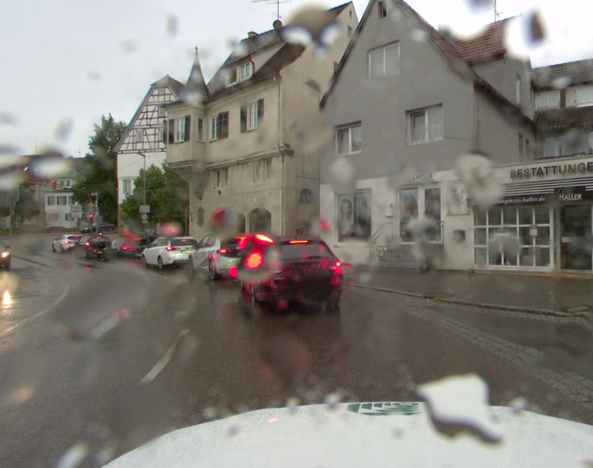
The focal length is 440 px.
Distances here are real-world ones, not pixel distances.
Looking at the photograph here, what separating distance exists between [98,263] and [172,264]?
13.8 m

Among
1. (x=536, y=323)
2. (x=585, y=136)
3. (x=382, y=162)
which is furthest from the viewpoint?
(x=585, y=136)

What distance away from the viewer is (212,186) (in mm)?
27987

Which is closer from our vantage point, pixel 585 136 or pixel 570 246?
pixel 570 246

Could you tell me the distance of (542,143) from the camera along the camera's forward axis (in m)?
21.6

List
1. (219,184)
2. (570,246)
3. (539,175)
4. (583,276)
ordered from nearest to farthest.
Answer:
(583,276) < (539,175) < (570,246) < (219,184)

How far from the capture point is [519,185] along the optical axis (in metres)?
14.1

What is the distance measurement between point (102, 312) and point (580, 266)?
15338mm

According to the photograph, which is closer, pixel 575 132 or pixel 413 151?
pixel 413 151

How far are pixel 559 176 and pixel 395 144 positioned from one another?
6492mm

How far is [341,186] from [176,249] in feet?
25.0

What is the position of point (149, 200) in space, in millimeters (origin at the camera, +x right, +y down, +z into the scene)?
(-13495, -3153, 45836)

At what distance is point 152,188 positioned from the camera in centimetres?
4655

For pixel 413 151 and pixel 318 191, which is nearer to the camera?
pixel 413 151

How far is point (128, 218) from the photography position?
4915 cm

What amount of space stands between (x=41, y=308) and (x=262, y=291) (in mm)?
5966

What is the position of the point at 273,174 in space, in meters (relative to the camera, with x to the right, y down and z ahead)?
(-0.92, -3.00, 23.22)

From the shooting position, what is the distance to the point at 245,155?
974 inches

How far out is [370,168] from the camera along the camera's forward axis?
720 inches

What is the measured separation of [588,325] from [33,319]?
33.3ft

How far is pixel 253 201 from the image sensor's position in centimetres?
2465

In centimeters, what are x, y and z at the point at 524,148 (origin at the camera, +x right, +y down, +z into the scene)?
(1119, -415, 1986)

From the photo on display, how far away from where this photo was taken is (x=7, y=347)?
24.0 feet
